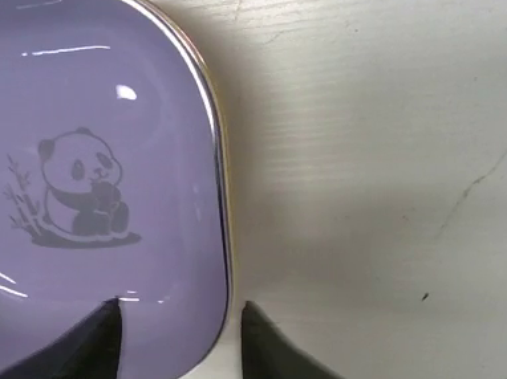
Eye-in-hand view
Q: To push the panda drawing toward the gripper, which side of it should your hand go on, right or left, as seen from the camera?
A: left
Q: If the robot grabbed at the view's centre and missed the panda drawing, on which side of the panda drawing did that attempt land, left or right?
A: right
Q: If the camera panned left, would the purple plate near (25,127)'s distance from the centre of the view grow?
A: no
